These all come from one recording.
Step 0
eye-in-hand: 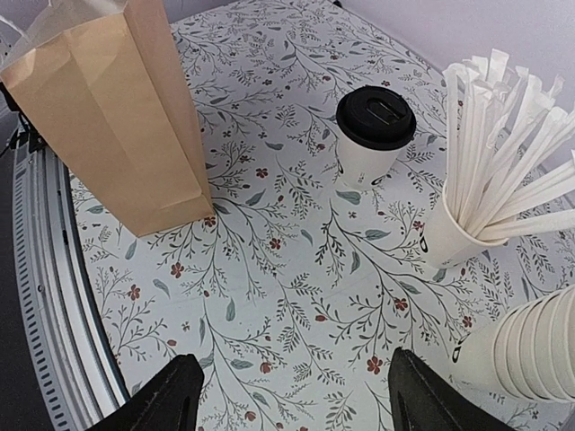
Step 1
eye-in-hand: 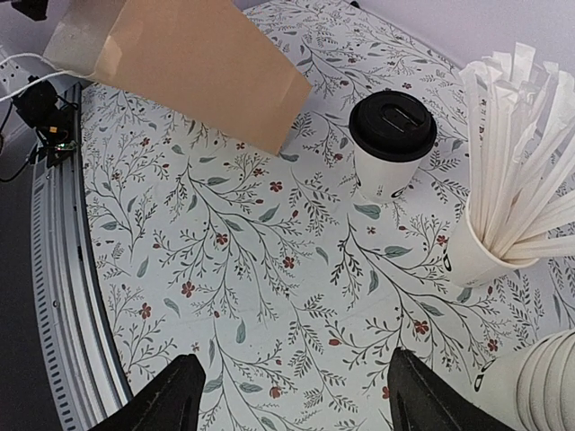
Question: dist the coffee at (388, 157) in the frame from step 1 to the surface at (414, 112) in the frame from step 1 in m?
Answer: 0.056 m or so.

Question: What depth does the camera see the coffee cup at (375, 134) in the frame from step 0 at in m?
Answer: It's about 0.289 m away.

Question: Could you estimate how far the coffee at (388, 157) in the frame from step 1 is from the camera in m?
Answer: About 0.266 m.

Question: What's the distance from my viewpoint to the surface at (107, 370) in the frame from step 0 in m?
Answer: It's 0.285 m away.

